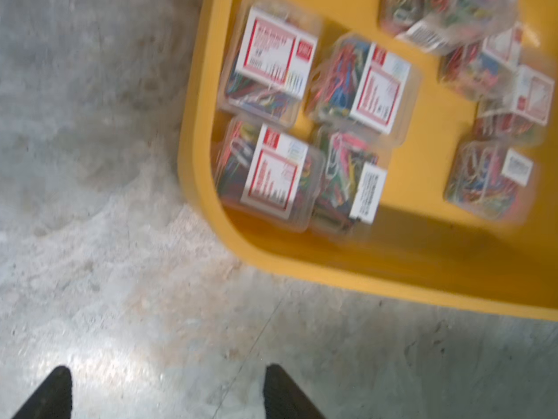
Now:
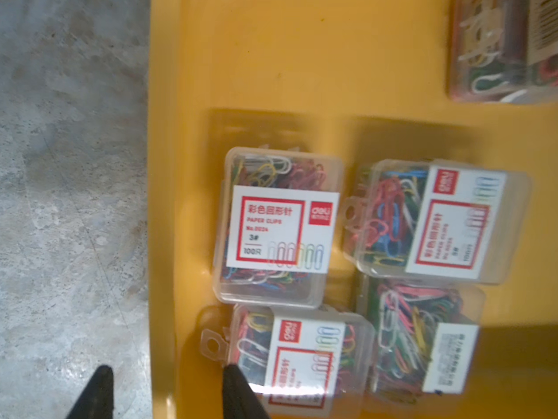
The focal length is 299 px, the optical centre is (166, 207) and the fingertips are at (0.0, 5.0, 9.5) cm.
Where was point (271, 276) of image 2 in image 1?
[261, 99]
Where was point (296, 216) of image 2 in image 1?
[288, 46]
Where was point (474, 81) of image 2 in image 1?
[395, 13]
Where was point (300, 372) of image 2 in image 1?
[274, 174]
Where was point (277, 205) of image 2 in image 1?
[277, 33]
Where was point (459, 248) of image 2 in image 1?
[382, 107]
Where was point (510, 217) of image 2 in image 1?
[409, 100]
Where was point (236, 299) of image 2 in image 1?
[235, 103]
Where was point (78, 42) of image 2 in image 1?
out of view
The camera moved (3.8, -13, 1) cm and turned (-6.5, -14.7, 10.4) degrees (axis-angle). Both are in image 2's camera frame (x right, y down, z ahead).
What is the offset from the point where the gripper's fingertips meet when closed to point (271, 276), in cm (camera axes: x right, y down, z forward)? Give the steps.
In image 1: (261, 99)
Lens distortion: small
With the camera's turn undone = (261, 99) rotated by (6.5, 14.7, -10.4) degrees = (334, 16)
Shift in y = 16 − 276 = -260 px
Pixels from centre = 16 − 207 = -191 px
Depth = (focal length × move down − pixels from centre × move ahead) / shift = (299 × (-13) − (-191) × 1) / (-260) = (-3887 − (-191)) / (-260) = -3696 / (-260) = 14.2 cm
Right of the camera ≈ 5.0 cm
Down from the camera ≈ 3.1 cm
From the fingertips = (right, down, depth) − fingertips = (5.0, 3.1, 14.2) − (0.0, 5.0, 9.5) = (5.0, -1.9, 4.7) cm
Would closing now pinch that exact spot? no
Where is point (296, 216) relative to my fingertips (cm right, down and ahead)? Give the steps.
In image 1: (288, 46)
Lens distortion: small
With the camera's turn undone = (288, 46) rotated by (6.5, 14.7, -10.4) degrees = (361, -63)
Shift in y = -63 − 216 = -279 px
Pixels from centre = -63 − 207 = -270 px
Depth = (focal length × move down − pixels from centre × move ahead) / shift = (299 × (-13) − (-270) × 1) / (-279) = (-3887 − (-270)) / (-279) = -3617 / (-279) = 13.0 cm
Right of the camera = (x − centre x) × depth / focal length = (296 − 166) × 13.0 / 299 = 5.7 cm
Down from the camera = (y − centre y) × depth / focal length = (216 − 207) × 13.0 / 299 = 0.4 cm
From the fingertips = (right, down, depth) − fingertips = (5.7, 0.4, 13.0) − (0.0, 5.0, 9.5) = (5.7, -4.6, 3.5) cm
Would closing now pinch that exact spot? no
